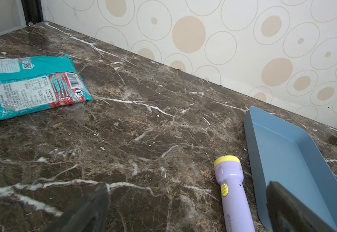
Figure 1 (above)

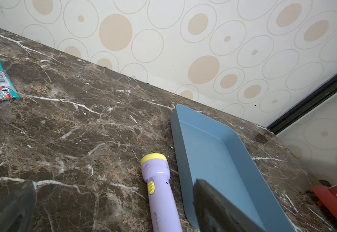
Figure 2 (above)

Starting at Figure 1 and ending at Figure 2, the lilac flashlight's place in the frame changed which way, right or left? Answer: left
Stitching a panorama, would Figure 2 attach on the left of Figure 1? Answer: no
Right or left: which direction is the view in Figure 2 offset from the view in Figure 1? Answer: right
